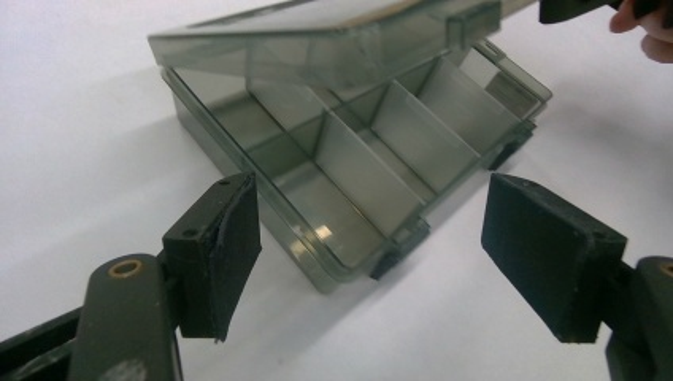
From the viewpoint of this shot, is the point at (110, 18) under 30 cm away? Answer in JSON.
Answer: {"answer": true}
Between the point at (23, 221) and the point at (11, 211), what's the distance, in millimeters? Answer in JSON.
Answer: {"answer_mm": 7}
